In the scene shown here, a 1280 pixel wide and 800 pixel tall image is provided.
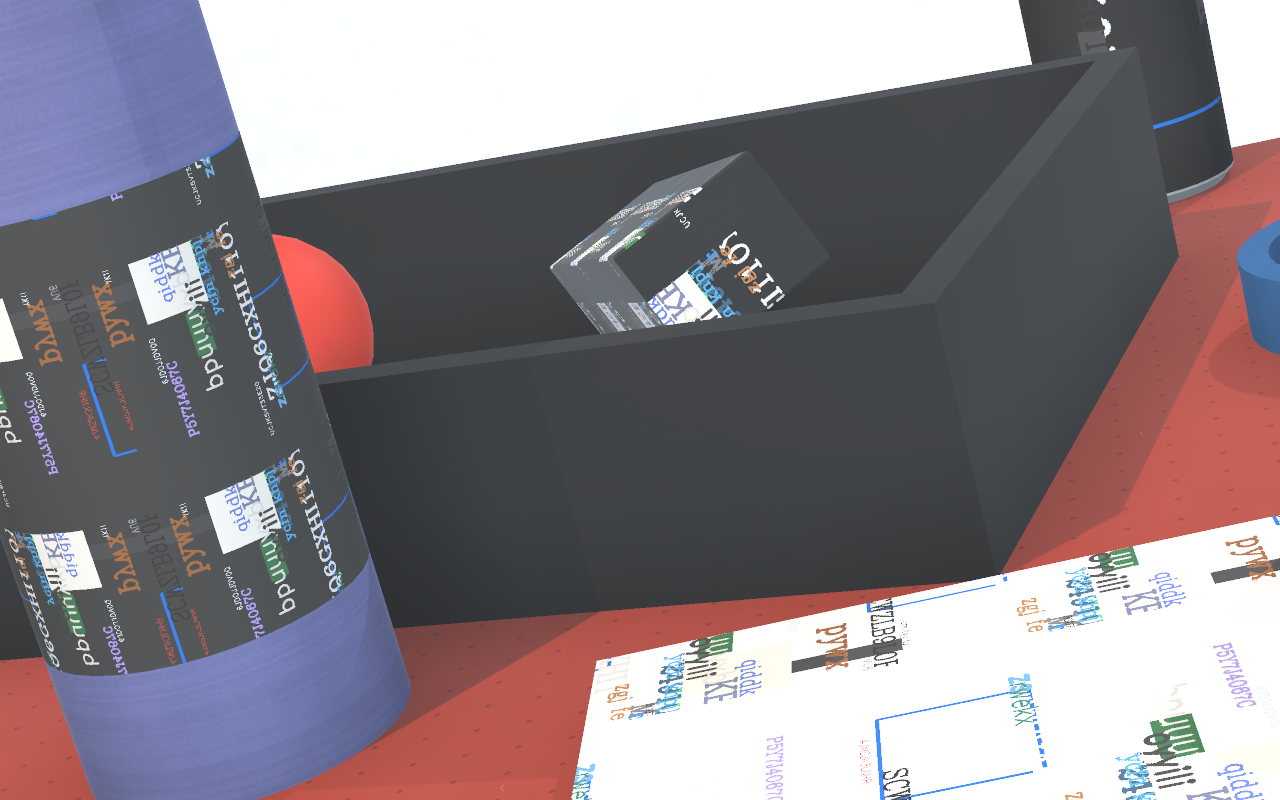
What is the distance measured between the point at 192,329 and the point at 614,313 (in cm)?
22.1

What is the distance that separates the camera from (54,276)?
0.576 metres

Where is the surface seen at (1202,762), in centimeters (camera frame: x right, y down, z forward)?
(11.1, 7.1, 48.7)

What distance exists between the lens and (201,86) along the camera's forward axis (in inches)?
23.41

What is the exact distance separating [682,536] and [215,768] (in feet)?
0.448

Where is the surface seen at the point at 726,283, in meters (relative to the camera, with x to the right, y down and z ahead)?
(0.024, -0.033, 0.694)

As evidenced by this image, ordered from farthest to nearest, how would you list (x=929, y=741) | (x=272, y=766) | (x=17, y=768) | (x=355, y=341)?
1. (x=355, y=341)
2. (x=17, y=768)
3. (x=272, y=766)
4. (x=929, y=741)

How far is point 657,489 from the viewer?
0.656 metres

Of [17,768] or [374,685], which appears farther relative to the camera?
[17,768]

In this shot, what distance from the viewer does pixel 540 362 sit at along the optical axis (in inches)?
25.80

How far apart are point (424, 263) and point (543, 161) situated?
0.069 metres

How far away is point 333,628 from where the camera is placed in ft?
2.042

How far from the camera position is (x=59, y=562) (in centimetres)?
60.3

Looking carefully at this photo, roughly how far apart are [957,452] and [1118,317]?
16.8cm

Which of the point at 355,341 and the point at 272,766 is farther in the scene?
the point at 355,341

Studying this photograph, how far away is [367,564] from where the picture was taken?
642 millimetres

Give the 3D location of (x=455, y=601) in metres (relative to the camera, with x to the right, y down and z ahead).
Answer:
(-0.052, 0.057, 0.694)

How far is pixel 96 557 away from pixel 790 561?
17.8 cm

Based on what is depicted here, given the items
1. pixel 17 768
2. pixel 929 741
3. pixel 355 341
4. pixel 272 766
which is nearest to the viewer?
pixel 929 741

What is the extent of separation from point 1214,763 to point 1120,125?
35.3cm

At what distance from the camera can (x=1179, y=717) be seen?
507 millimetres

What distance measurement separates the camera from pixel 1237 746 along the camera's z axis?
0.490 m
